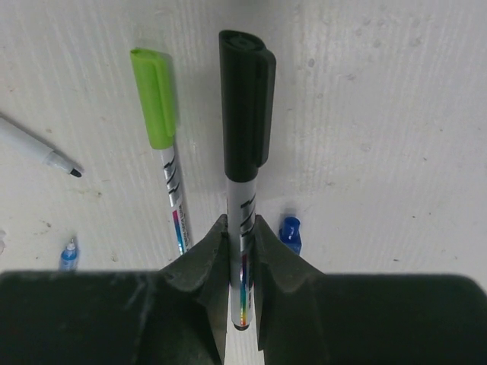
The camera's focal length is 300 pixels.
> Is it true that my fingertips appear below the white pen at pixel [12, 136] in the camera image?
Yes.
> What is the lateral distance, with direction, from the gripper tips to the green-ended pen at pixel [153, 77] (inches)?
Approximately 1.4 inches to the left.
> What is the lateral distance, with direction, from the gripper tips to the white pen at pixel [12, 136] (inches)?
Approximately 4.2 inches to the left.
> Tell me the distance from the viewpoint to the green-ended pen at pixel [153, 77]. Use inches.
It's about 4.7 inches away.
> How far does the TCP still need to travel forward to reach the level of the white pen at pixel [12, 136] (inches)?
The white pen at pixel [12, 136] is 0.9 inches ahead.
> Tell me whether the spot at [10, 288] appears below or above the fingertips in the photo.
In the photo, the spot at [10, 288] is below the fingertips.
